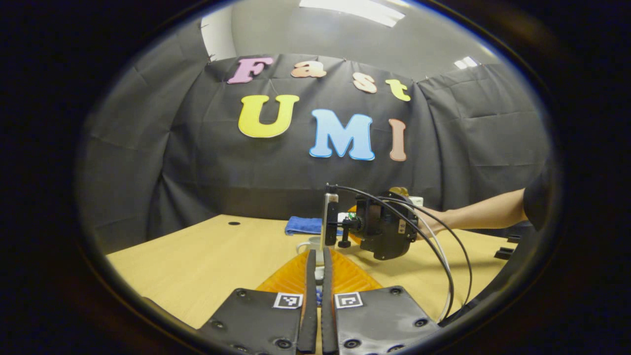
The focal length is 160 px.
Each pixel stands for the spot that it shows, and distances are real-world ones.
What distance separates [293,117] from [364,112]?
457mm

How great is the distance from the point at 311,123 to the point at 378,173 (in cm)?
52.7

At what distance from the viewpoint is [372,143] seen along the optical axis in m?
0.896

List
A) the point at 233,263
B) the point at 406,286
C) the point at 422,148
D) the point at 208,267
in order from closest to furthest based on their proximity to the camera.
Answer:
the point at 406,286, the point at 208,267, the point at 233,263, the point at 422,148

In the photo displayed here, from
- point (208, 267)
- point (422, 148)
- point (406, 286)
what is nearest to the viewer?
point (406, 286)

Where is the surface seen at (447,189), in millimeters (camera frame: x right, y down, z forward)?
(868, 63, 762)

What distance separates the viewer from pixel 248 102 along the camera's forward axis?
81.2cm

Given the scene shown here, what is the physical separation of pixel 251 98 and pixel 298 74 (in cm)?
40.2

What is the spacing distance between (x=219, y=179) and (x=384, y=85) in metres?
1.407

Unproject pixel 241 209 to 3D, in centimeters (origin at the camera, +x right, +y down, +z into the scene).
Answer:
(-42.5, 18.9, 81.4)

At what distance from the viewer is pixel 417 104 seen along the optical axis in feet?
3.123

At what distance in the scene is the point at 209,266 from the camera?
259mm

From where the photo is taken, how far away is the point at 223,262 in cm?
29.8

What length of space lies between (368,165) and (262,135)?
0.642 meters

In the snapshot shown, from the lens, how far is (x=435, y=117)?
0.873 m

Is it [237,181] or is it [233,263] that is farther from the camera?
[237,181]

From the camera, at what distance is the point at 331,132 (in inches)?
33.89

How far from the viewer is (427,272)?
0.826 feet

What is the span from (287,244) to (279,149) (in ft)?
1.849

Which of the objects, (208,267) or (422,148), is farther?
(422,148)

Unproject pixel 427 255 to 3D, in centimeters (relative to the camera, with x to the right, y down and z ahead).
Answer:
(35.2, 26.9, 34.9)

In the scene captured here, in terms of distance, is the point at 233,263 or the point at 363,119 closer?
the point at 233,263

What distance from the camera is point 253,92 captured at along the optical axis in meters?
0.829
